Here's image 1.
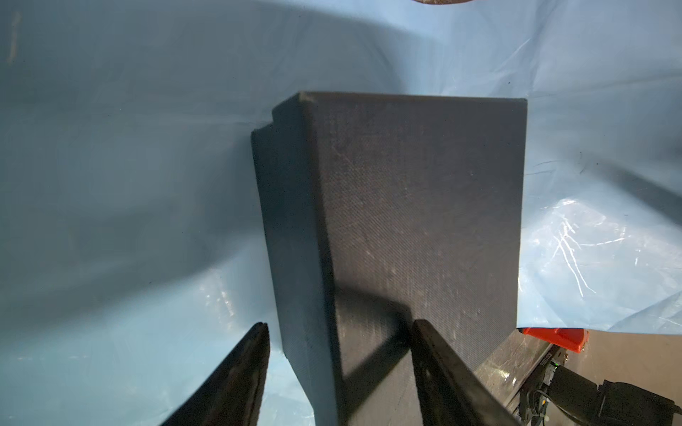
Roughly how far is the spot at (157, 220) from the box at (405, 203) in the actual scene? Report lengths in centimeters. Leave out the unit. 10.6
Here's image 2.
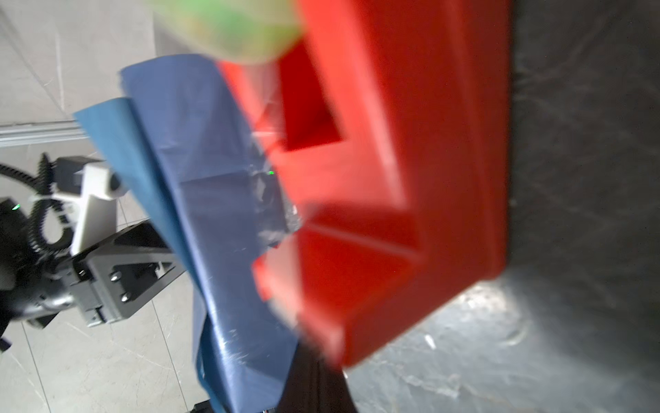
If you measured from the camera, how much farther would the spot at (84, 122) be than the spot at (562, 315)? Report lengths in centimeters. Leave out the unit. 7.1
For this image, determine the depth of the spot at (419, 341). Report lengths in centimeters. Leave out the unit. 11.8
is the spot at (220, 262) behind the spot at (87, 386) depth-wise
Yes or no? No.
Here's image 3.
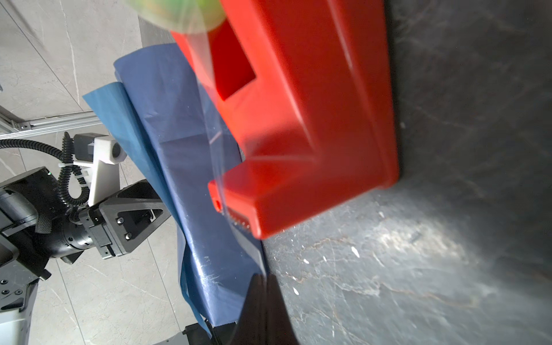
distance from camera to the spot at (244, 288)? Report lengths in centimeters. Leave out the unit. 21.5
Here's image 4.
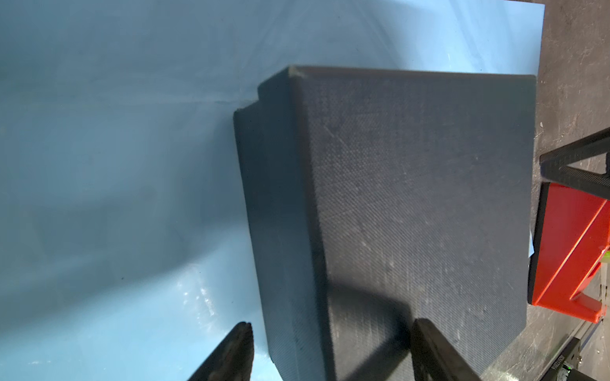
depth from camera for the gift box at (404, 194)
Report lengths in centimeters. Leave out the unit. 8.3
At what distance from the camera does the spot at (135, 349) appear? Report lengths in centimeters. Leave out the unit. 11.8
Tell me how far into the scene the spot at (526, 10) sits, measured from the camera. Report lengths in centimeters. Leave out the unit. 23.8
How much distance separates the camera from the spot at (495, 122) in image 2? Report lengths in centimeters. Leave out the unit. 5.8
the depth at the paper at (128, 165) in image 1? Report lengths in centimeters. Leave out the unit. 9.8
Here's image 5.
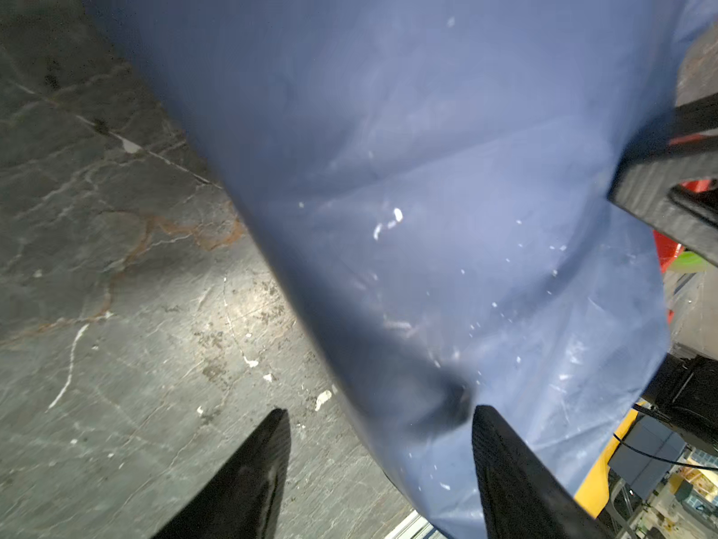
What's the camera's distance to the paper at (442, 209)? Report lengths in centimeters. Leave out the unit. 6.1
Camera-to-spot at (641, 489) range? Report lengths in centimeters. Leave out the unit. 63.7
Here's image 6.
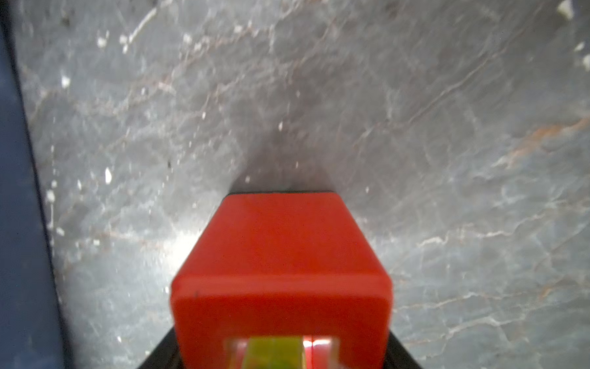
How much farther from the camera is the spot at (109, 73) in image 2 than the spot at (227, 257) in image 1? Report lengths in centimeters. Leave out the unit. 43.4
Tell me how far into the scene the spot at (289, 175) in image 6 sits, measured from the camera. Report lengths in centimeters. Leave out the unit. 11.6
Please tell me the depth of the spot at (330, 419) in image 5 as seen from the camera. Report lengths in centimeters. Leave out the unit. 18.4
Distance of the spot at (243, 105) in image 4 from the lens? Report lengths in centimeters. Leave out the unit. 12.8
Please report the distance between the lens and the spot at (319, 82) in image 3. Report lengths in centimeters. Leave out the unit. 5.6
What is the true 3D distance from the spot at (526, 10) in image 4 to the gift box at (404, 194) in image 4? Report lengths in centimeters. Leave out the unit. 29.6
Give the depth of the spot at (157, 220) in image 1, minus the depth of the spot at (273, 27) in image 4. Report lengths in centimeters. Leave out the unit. -2.6
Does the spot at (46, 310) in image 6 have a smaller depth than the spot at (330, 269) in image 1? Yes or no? No.
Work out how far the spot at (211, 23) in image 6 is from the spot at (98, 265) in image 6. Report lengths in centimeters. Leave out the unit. 14.3
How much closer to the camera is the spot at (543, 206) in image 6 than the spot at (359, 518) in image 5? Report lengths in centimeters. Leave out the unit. 11.5
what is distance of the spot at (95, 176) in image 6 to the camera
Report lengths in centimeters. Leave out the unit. 11.3
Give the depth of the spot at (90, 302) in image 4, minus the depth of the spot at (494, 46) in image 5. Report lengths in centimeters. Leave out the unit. 5.9
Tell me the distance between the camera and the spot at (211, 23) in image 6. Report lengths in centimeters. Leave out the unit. 9.6
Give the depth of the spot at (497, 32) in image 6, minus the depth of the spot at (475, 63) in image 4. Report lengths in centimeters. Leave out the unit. -10.6
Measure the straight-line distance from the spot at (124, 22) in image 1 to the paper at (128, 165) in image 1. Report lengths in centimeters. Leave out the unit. 5.2
